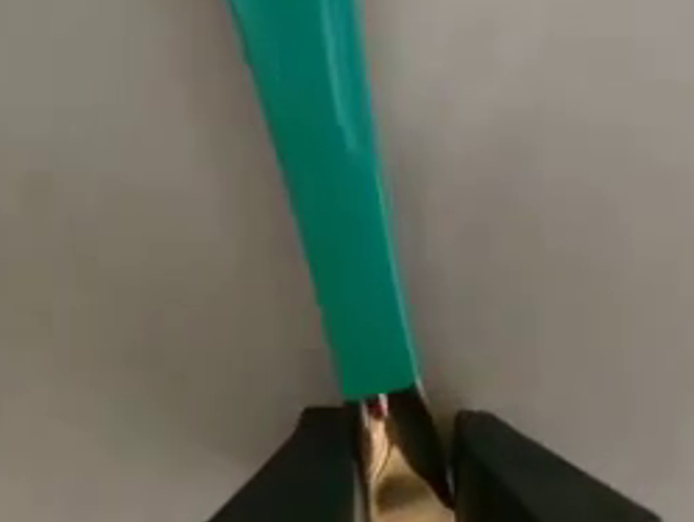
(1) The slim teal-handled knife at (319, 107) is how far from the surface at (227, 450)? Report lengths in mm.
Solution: About 40 millimetres.
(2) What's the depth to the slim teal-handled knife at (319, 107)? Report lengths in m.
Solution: About 0.088 metres.
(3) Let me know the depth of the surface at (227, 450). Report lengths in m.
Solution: About 0.102 metres.
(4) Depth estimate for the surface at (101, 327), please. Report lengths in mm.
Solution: About 95 millimetres.
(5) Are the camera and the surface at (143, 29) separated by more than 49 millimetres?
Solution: Yes.
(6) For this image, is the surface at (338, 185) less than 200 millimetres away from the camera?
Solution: Yes.
